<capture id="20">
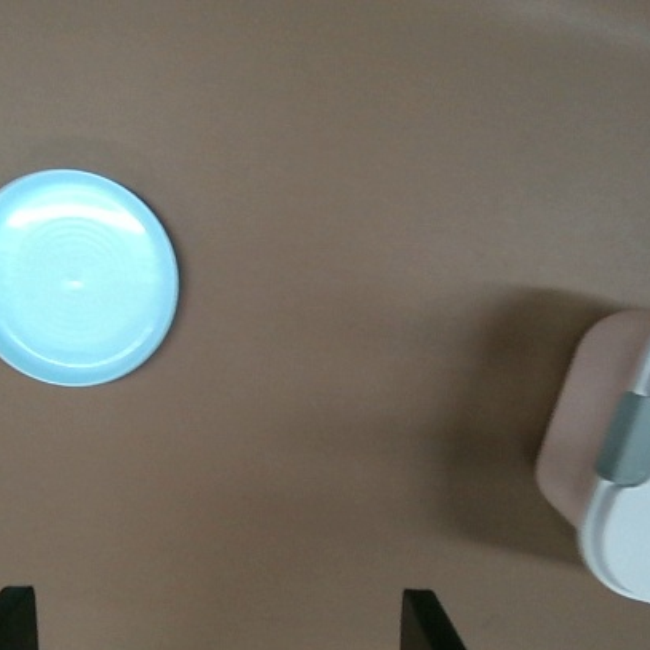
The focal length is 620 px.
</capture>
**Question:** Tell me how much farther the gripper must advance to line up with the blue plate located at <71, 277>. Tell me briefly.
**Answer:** About 39.5 cm.

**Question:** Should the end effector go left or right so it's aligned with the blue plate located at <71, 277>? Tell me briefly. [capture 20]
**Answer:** The blue plate located at <71, 277>? left.

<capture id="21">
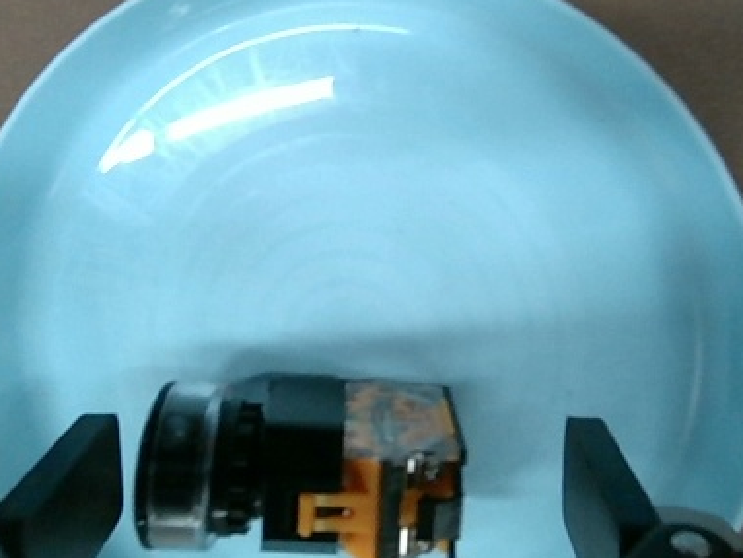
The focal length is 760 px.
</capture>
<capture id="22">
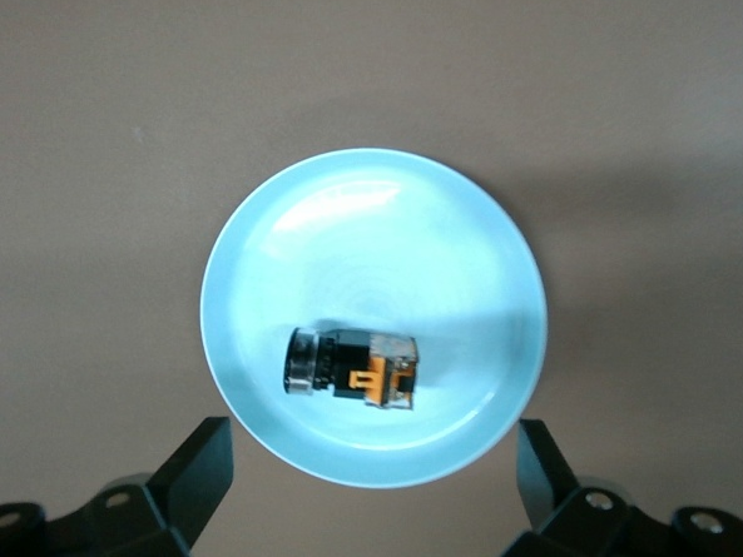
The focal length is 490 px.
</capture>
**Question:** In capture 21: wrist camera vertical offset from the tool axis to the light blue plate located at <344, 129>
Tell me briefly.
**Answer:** 7.1 cm up relative to the gripper axis.

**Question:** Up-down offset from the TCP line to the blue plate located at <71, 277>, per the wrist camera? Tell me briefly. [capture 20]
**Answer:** The blue plate located at <71, 277> is 12.8 cm up.

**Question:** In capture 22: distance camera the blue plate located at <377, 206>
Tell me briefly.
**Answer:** The blue plate located at <377, 206> sits about 26.0 cm away.

